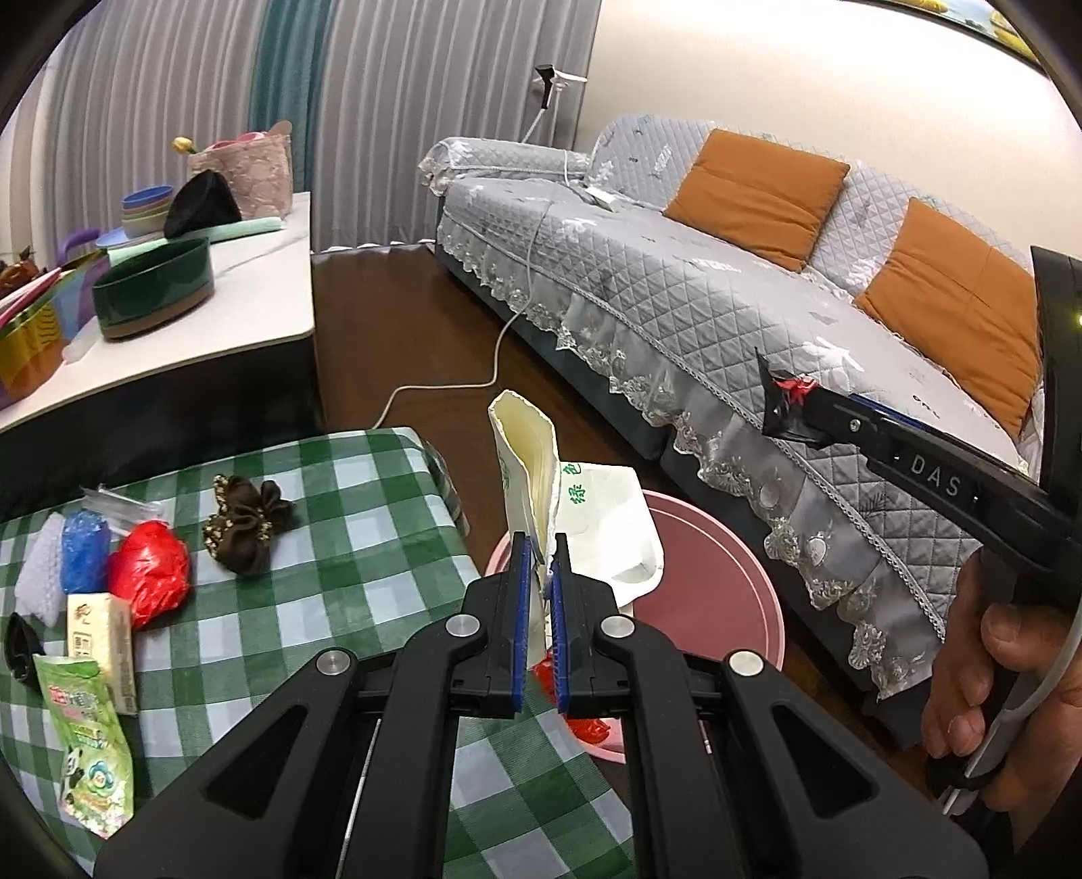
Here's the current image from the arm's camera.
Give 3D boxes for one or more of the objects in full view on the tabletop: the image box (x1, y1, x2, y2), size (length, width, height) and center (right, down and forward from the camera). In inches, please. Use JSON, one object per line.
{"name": "brown hair scrunchie", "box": [203, 475, 294, 577], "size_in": [2.6, 2.4, 1.4], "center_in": [-7.6, 2.3, 8.6]}

